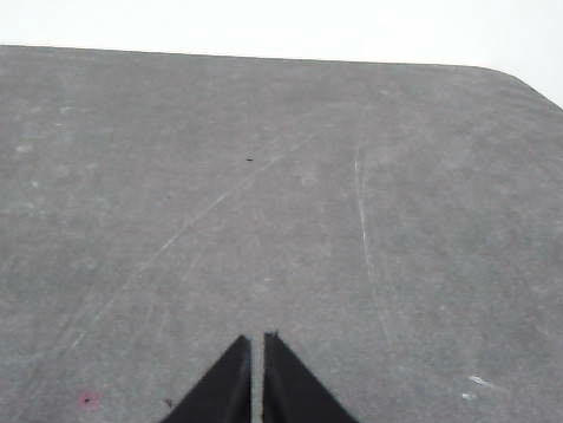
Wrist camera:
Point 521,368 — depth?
283 millimeters
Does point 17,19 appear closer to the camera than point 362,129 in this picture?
no
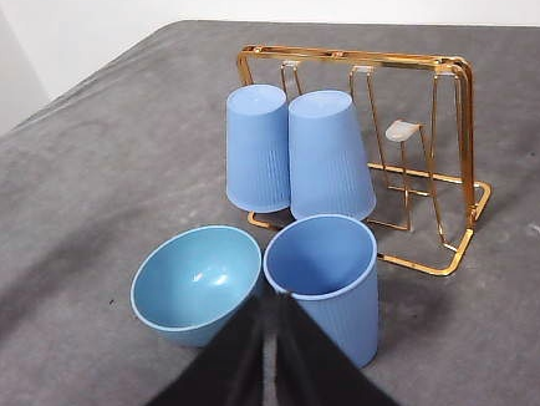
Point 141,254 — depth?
621 millimeters
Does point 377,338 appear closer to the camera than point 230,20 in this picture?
yes
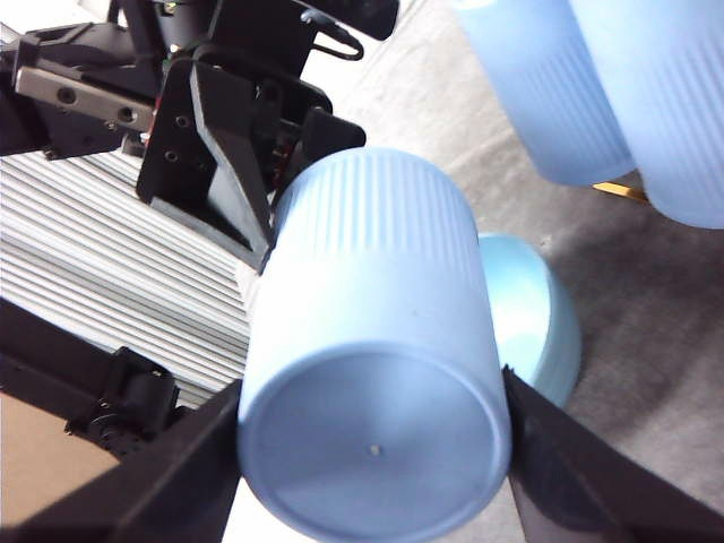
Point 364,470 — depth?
101 millimeters
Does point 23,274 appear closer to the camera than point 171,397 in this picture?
no
